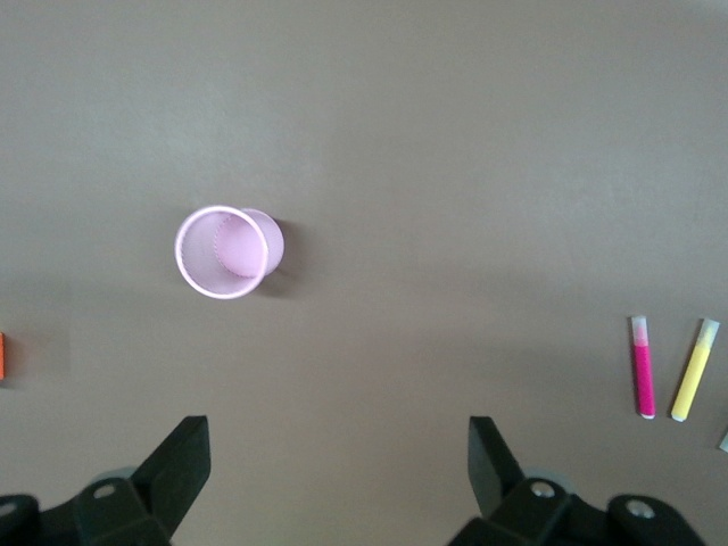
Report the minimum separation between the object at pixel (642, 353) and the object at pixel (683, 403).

2.5 centimeters

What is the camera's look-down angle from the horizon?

81°

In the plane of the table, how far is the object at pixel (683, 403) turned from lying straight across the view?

77°

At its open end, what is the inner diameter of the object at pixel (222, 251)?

8.3 centimeters

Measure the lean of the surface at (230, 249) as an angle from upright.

87°

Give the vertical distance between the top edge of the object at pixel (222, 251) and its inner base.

9.5 centimeters

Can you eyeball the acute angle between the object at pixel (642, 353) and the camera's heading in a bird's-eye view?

12°

